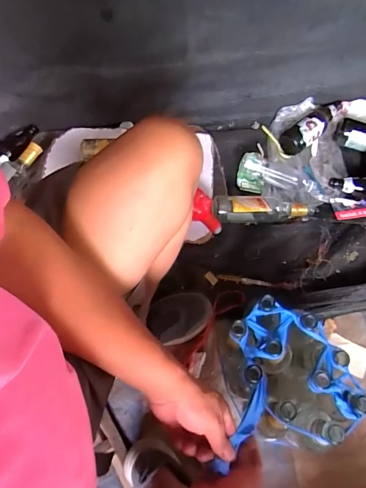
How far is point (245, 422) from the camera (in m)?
0.480
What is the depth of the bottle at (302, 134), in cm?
100.2
